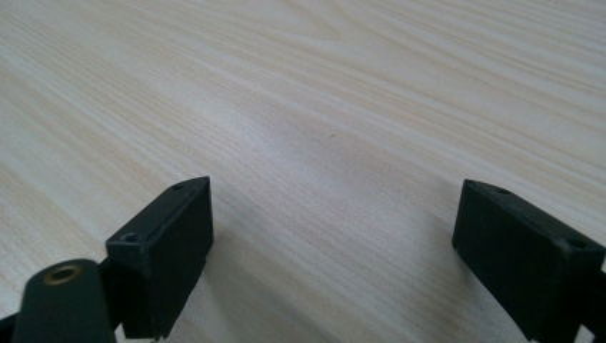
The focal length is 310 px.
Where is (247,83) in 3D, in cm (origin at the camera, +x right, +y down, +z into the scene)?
(-2.4, -3.9, 13.8)

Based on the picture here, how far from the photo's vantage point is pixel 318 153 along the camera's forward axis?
12.1 centimetres

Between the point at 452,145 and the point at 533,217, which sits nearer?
the point at 533,217

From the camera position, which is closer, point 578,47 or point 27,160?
point 27,160

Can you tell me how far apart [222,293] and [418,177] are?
7.9 centimetres

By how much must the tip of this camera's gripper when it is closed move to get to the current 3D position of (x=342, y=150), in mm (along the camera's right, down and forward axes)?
(7, -15, 9)

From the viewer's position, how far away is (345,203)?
11.1 centimetres

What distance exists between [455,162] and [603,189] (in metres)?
0.052

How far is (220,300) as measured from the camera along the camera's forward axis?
96mm

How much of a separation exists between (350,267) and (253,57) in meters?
0.104

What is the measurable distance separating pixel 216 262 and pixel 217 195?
0.95 inches

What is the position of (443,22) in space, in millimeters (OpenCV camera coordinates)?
(72, -76, 157)

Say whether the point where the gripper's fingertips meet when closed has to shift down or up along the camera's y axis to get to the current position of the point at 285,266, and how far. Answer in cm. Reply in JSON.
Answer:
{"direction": "down", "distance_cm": 2.4}

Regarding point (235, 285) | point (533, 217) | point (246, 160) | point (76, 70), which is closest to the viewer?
point (533, 217)

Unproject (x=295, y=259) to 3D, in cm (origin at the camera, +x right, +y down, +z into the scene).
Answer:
(-0.2, 2.9, 10.1)

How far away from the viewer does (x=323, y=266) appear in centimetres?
10.0

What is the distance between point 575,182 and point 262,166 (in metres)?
0.116

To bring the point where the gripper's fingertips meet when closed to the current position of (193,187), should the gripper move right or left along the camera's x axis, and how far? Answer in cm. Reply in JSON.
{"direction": "left", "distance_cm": 3.7}

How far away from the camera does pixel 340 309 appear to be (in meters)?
0.094

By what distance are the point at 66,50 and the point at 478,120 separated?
19.2 cm

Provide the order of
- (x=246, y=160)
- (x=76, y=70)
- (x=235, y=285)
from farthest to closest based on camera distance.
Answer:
(x=76, y=70) → (x=246, y=160) → (x=235, y=285)

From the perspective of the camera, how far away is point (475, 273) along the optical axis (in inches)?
3.54

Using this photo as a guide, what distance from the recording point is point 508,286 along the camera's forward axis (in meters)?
0.067

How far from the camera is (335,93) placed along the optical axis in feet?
0.443

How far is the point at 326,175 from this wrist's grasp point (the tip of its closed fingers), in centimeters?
0.6

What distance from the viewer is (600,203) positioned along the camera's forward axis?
10.9cm

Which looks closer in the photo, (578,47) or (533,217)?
(533,217)
